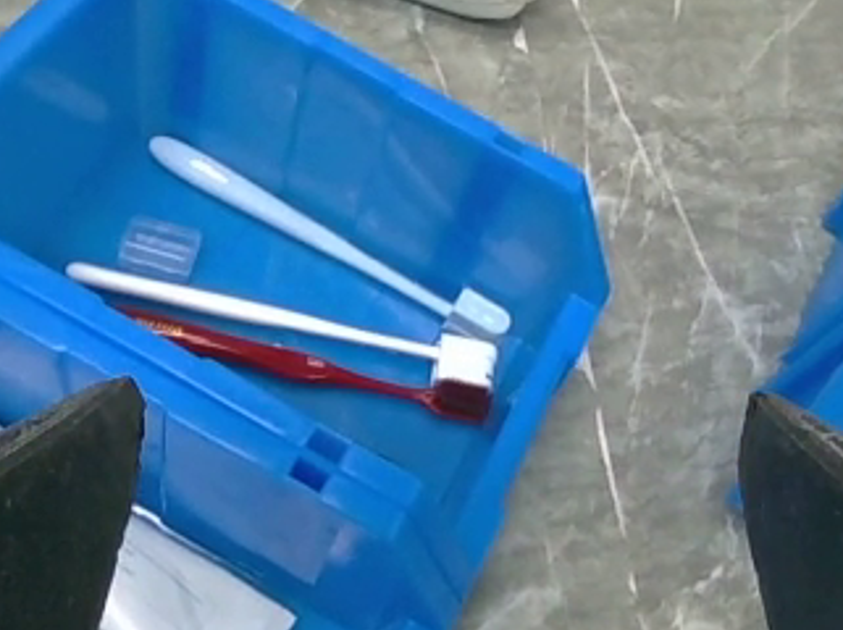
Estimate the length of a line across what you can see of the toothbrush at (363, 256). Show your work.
Real size ≈ 18.1 cm
Opposite edges: (150, 147), (505, 329)
Size in the image = √((505 - 150)² + (329 - 147)²) = 399 px
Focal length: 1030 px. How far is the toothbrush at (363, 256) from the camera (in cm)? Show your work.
Distance = focal length × real size / size in the image = 1030 × 18.1 / 399 = 46.7 cm
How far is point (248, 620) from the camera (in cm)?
38.0
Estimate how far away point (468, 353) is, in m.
0.45
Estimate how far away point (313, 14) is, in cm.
54.7
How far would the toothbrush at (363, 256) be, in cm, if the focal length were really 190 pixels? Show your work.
Distance = focal length × real size / size in the image = 190 × 18.1 / 399 = 8.6 cm
